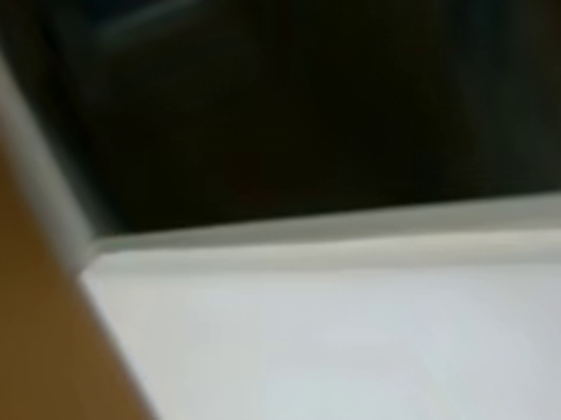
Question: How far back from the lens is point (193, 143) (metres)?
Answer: 1.095 metres

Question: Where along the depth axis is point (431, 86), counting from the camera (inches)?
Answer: 55.2 inches

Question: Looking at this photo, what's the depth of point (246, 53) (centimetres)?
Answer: 116.4 centimetres

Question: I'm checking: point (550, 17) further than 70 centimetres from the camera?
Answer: yes

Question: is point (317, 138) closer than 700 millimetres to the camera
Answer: no

